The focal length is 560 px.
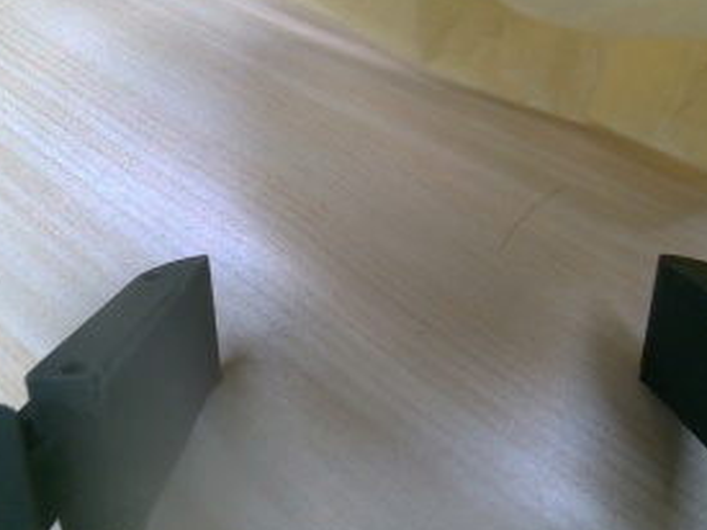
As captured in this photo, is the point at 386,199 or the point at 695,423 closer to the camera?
the point at 695,423

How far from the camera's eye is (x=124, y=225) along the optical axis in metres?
0.121

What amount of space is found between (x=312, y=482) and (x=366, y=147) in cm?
7.2

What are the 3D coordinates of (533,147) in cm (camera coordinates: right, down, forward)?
(4.1, -2.7, 12.6)

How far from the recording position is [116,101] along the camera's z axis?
5.45 inches

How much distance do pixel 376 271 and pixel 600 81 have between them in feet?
0.215

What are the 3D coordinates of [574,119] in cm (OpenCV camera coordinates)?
(5.2, -3.4, 12.8)

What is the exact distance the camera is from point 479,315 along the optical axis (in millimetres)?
108

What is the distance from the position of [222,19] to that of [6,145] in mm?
62

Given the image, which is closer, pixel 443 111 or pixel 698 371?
pixel 698 371

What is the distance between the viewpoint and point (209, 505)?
94 mm

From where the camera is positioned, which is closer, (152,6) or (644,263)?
(644,263)

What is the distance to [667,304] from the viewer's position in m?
0.082

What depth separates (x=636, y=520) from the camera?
89 mm

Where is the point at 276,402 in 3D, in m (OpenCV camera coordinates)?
(-0.014, 0.025, 0.102)

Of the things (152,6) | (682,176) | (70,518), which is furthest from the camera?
(152,6)

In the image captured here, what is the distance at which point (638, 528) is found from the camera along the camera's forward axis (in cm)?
8.9

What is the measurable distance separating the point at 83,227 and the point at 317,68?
67 mm

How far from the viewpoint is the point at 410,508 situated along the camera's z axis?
9.2cm

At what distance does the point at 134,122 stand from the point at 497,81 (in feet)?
0.286

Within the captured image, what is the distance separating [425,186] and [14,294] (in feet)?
0.287

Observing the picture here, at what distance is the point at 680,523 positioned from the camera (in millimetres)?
89

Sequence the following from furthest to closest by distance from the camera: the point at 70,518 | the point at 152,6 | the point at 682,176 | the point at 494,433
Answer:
the point at 152,6, the point at 682,176, the point at 494,433, the point at 70,518
